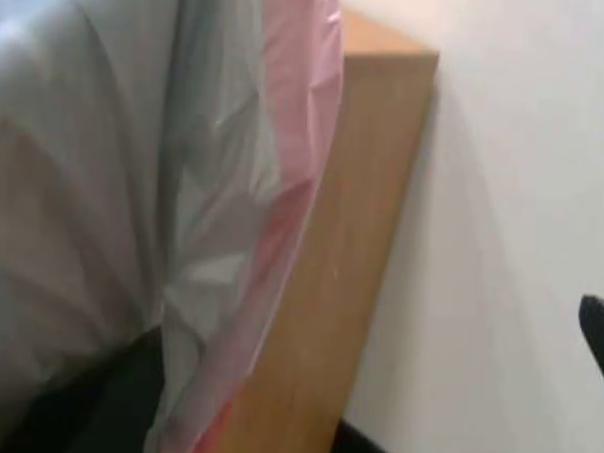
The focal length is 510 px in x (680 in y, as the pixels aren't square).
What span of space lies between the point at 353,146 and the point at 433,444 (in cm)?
36.5

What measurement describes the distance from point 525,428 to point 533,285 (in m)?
0.133

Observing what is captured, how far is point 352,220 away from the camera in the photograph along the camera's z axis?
475 millimetres

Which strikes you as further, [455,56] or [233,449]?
[455,56]

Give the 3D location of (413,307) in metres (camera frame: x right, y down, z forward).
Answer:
(0.139, 0.076, 0.625)

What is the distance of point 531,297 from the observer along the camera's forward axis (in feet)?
1.800

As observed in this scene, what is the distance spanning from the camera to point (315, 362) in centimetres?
51.3

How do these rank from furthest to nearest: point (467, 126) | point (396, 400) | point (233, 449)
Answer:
point (396, 400) → point (467, 126) → point (233, 449)

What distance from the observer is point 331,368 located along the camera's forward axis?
0.576 meters

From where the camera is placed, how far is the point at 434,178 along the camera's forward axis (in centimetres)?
58.4

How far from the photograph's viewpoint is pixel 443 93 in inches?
22.25

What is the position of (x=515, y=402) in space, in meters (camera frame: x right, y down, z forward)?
(0.251, 0.155, 0.576)

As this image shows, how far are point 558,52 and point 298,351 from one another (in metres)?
0.338

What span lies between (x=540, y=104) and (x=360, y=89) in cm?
23.6

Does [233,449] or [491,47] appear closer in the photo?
[233,449]

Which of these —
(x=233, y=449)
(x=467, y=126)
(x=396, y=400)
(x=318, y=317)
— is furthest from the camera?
(x=396, y=400)

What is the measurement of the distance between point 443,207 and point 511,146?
90 mm

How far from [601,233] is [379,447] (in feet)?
1.150

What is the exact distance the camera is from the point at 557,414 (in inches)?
21.80

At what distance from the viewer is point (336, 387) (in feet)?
2.026

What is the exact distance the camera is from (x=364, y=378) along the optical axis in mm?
679

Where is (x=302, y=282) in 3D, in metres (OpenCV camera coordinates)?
(0.001, 0.035, 0.419)
